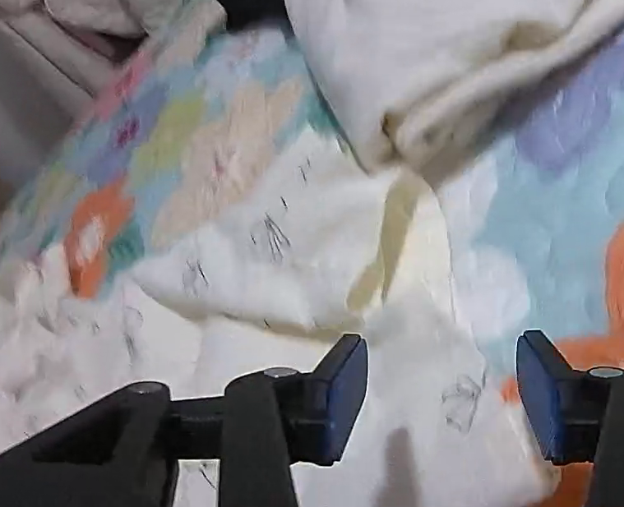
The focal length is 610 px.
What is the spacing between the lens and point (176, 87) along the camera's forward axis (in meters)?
0.657

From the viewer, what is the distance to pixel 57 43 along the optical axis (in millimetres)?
1133

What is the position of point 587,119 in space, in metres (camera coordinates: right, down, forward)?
(0.110, -0.054, 0.227)

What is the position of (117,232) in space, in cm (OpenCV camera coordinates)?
(-18.2, -1.8, 55.6)

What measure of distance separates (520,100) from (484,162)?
0.034 meters

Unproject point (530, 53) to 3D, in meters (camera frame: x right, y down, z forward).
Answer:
(0.090, -0.084, 0.237)

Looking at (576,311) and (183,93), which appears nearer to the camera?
(576,311)

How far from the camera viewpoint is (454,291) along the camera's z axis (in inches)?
9.45

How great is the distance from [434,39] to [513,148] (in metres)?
0.059

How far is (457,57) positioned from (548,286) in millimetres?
105

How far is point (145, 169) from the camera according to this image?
1.927ft

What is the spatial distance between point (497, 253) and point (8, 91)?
67.39 inches

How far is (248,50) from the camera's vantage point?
1.808 ft

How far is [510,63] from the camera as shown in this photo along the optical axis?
239mm

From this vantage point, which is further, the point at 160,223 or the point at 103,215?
the point at 103,215

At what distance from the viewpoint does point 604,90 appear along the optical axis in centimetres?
22.7

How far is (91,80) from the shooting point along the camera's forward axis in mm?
1192

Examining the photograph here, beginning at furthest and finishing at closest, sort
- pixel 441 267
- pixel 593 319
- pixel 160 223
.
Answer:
pixel 160 223
pixel 441 267
pixel 593 319

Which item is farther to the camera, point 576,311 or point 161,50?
point 161,50

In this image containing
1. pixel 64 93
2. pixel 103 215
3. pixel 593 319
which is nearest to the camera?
pixel 593 319

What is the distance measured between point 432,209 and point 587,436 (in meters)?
0.180

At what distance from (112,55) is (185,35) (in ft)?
1.707

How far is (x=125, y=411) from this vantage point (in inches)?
3.62
